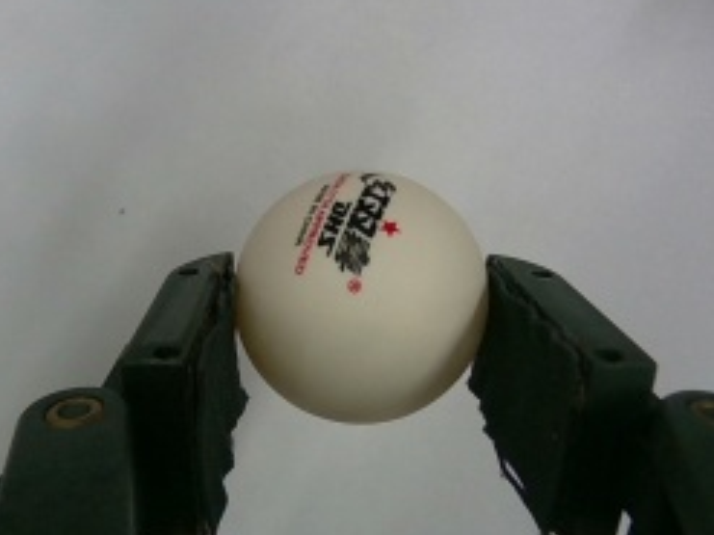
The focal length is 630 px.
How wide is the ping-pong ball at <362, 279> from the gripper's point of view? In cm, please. 3.7 centimetres
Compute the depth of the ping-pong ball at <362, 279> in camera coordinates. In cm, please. 8.6 centimetres
